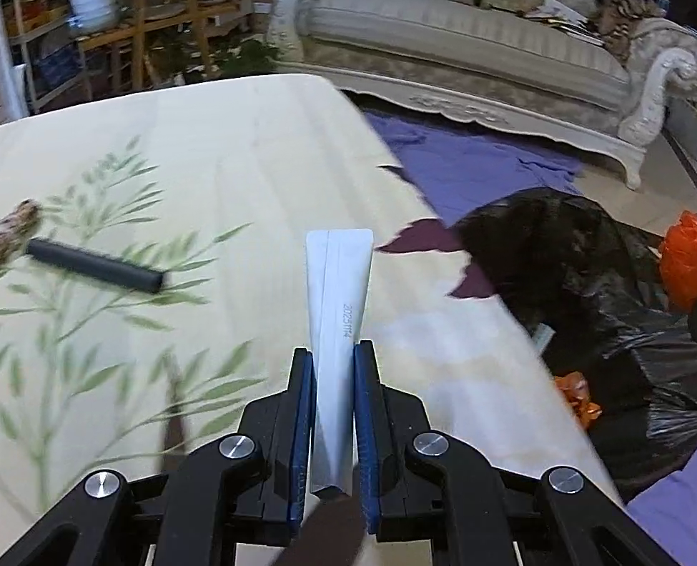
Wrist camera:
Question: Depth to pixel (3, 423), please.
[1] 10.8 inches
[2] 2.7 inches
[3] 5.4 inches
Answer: 3

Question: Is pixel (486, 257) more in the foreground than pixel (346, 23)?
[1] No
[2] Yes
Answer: 2

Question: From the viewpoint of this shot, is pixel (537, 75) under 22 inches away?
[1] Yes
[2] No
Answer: 2

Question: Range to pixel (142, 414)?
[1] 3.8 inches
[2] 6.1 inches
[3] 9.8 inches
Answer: 2

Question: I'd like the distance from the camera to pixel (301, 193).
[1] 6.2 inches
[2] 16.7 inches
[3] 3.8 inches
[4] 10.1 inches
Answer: 4

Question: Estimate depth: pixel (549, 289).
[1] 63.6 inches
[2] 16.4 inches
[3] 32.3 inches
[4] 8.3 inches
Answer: 2

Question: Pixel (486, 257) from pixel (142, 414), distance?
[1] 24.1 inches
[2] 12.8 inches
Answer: 2

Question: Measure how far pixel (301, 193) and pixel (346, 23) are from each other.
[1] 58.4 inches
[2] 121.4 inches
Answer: 1

